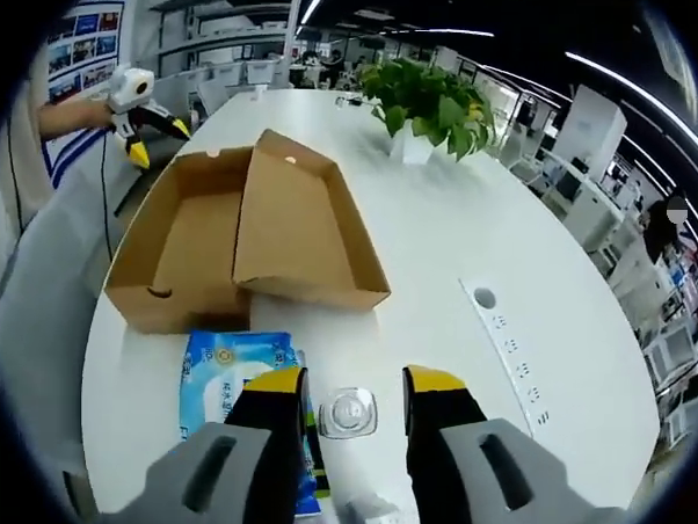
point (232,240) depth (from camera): 336 mm
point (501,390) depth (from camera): 233 mm
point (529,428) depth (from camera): 192 mm
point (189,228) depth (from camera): 339 mm
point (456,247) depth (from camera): 402 mm
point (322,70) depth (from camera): 4342 mm
